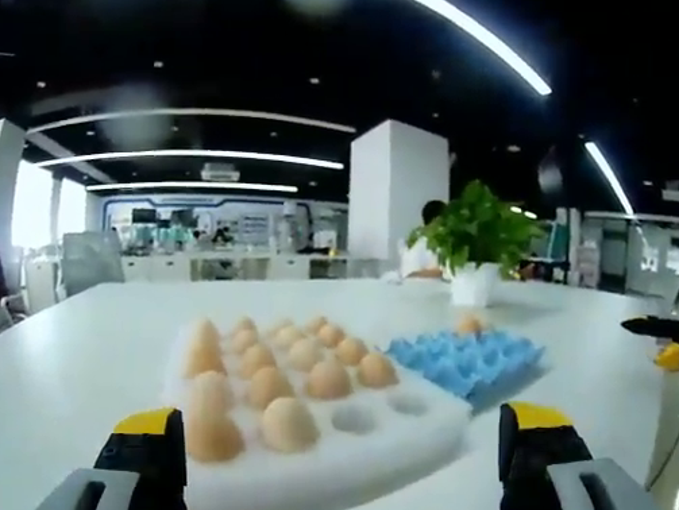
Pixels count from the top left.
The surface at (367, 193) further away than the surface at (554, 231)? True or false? True.
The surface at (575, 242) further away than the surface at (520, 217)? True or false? True.
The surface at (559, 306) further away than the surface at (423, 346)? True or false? True.
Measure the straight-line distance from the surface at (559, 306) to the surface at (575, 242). 567.6 cm.
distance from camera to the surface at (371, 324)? 56.8 cm.
